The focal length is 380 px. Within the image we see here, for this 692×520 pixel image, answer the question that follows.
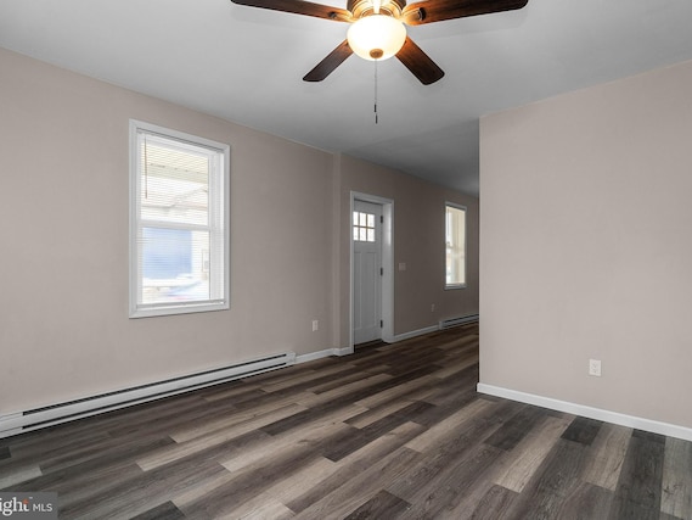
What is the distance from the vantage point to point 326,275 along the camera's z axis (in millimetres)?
4855

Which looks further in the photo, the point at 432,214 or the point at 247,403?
the point at 432,214

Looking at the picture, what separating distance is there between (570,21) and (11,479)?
3.98 metres

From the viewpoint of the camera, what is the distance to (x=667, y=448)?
7.77 ft

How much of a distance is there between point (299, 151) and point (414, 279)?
277 centimetres

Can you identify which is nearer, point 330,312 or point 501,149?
point 501,149

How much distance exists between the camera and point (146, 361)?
330 cm

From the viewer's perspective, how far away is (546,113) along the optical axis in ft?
10.3

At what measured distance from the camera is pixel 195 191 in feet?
12.1

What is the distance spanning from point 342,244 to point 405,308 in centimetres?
170

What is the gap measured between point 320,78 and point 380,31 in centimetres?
66

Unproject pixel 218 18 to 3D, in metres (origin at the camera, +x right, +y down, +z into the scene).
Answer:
(-0.74, -1.40, 2.28)

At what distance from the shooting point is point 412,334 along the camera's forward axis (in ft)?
19.8

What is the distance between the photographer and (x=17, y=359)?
2706mm

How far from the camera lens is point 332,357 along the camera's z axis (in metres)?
4.80

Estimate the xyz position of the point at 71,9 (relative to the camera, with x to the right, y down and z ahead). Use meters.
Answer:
(-1.54, -1.41, 2.23)

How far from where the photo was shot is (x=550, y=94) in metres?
3.05

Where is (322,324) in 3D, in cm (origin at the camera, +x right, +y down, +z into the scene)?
(-28, 80, 481)

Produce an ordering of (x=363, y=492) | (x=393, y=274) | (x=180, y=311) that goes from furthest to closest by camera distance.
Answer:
(x=393, y=274), (x=180, y=311), (x=363, y=492)

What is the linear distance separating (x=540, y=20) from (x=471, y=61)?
530 millimetres

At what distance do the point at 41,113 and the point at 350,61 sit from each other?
2204 mm

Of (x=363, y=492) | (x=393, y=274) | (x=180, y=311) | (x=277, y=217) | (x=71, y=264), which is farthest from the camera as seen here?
(x=393, y=274)

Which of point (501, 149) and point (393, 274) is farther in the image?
point (393, 274)
